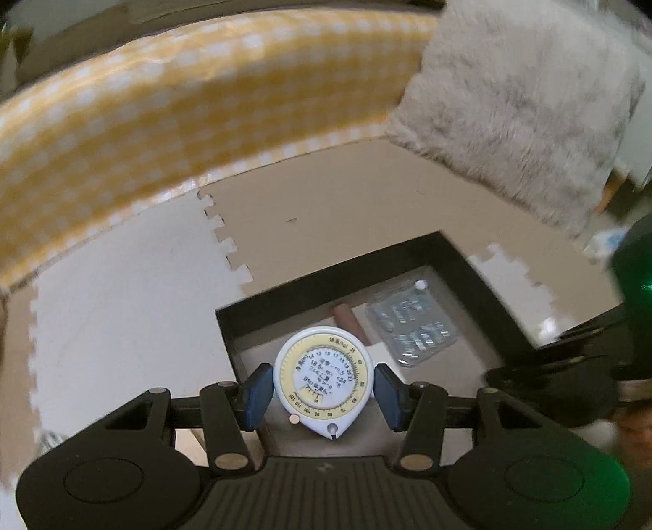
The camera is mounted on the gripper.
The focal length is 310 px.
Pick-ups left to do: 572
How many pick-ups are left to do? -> 572 pick-ups
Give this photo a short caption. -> Gripper holding a round white dial
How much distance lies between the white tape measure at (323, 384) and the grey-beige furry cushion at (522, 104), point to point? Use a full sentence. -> From the white tape measure at (323, 384) to the grey-beige furry cushion at (522, 104) it is 420 millimeters.
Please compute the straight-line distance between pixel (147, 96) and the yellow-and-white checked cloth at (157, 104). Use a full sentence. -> The distance separating pixel (147, 96) and the yellow-and-white checked cloth at (157, 104) is roughly 16 millimeters.
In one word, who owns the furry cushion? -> Unknown
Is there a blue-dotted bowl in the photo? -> No, there is no blue-dotted bowl in view.
